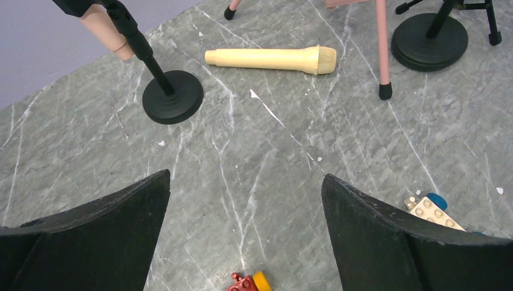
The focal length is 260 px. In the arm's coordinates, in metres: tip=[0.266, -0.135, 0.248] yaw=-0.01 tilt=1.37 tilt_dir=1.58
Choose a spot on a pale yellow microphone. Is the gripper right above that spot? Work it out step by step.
Pale yellow microphone: pixel (312, 60)
Where the gripper would land: (268, 240)
Gap right in the image ~ 0.077 m
Gap up in the image ~ 0.274 m
Image right, in the arm's axes = (cos(yaw), sin(yaw)) = (cos(-0.01), sin(-0.01)) = (1.000, -0.010)
Image up, in the arm's axes = (-sin(yaw), cos(yaw)) = (0.010, 1.000)
Move = gap right * image right + gap up * image up = 0.077 * (1.000, -0.010) + 0.274 * (0.010, 1.000) = (0.080, 0.273) m
New position = tip + move = (0.266, -0.135) + (0.080, 0.273) = (0.346, 0.138) m
Length of the move = sqrt(0.080**2 + 0.273**2) = 0.284 m
Lined up (within 0.02 m)? 0.284 >= 0.02, so no
